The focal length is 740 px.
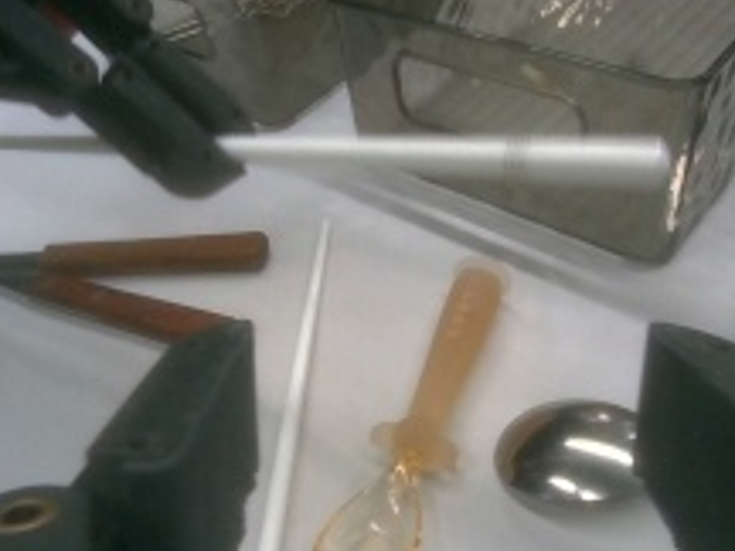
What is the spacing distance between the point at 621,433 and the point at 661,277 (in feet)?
0.257

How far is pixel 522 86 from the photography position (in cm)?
25.9

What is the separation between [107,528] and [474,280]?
0.203 meters

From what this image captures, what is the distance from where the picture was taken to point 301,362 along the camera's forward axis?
26.3 cm

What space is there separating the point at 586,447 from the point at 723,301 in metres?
0.084

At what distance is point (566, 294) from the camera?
271 mm

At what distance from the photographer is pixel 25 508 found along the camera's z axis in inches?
2.61

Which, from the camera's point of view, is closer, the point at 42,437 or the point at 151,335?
the point at 42,437

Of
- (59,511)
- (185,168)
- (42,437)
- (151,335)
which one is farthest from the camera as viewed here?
(151,335)

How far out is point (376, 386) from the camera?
252mm

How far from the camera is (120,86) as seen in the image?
0.189m

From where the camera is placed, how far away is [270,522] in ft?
0.716

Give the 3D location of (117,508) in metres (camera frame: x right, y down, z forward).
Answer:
(-0.022, 0.021, 0.066)

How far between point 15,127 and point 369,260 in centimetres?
24.2

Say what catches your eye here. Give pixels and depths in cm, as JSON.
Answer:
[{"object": "amber spoon", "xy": [433, 389], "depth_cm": 23.4}, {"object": "metal spoon", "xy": [569, 454], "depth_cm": 21.6}]

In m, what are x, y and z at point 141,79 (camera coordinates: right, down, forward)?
(-0.058, -0.050, 0.193)

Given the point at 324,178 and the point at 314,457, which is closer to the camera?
the point at 314,457

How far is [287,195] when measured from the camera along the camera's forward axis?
339 mm
